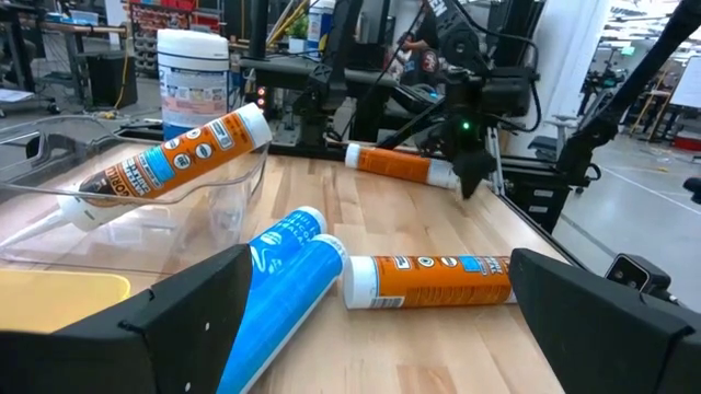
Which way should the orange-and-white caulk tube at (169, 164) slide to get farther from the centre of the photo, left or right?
left

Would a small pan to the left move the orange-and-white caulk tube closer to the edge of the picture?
no

